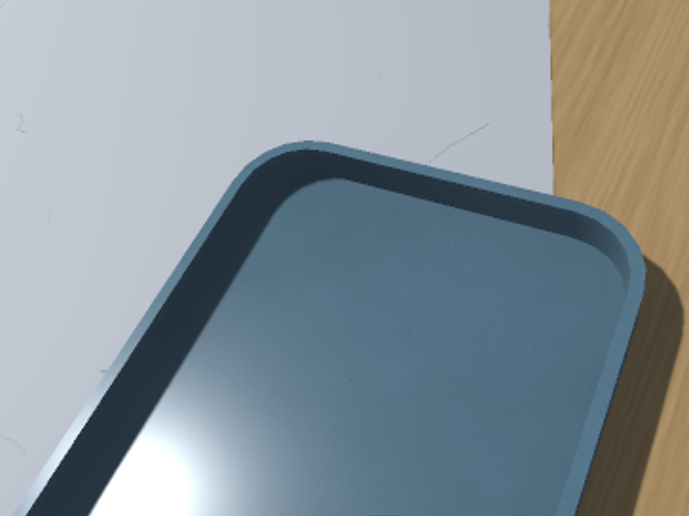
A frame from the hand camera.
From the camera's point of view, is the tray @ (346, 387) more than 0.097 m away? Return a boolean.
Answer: True
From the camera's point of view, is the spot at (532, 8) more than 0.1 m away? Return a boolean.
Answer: True
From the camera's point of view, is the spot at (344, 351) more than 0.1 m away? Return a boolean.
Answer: True
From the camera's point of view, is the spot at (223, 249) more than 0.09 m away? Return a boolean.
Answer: True
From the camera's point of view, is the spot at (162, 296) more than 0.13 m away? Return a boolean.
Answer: True
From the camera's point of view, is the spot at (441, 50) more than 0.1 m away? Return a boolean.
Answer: True
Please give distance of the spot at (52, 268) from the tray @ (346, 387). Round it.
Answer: About 0.11 m.
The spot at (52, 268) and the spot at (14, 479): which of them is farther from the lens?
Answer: The spot at (52, 268).
